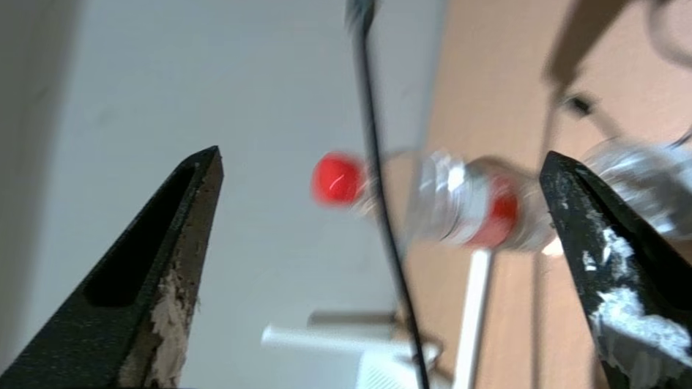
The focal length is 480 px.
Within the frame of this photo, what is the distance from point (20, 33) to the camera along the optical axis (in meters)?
0.376

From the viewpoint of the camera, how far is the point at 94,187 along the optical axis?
0.403 m

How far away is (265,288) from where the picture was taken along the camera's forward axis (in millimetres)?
474

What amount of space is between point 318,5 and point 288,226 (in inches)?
8.99

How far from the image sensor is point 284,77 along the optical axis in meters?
0.475

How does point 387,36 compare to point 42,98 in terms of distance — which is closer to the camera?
point 42,98

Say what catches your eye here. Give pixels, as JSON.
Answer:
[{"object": "cable", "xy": [381, 204]}]

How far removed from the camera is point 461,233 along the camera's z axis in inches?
13.10

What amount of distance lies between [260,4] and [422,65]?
0.194 m

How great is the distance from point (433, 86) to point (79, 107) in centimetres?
36.6

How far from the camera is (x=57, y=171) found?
0.391 metres

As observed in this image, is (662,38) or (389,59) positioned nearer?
(662,38)

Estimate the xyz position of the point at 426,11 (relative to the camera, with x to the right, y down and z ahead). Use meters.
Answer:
(0.093, -0.211, 0.546)

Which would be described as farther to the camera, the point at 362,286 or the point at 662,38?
the point at 362,286

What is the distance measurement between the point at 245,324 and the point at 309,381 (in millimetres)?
96

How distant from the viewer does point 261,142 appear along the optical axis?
46.7 cm

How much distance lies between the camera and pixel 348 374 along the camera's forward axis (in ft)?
1.709

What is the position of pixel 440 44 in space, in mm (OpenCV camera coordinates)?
(111, -176, 557)
